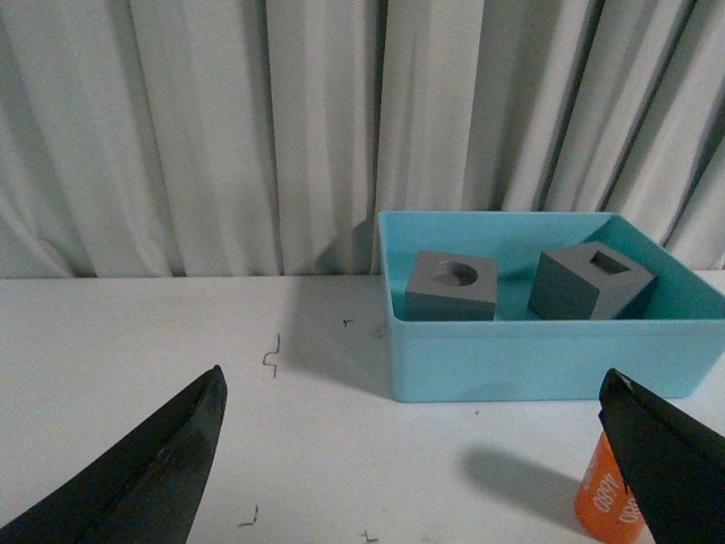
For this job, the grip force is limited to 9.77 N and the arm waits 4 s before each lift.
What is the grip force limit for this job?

9.77 N

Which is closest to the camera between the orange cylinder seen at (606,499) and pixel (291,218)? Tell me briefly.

Pretty sure it's the orange cylinder seen at (606,499).

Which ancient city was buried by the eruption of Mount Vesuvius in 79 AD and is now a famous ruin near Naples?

The city was Pompeii.

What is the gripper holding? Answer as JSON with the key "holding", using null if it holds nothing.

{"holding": null}

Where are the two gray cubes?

In the light blue box

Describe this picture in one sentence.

Two dark gripper fingers reach over a white surface with an orange cylinder and an open light blue box holding two gray cubes, in front of a pale curtain.

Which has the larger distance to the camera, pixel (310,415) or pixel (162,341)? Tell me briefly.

Pixel (162,341) is farther.

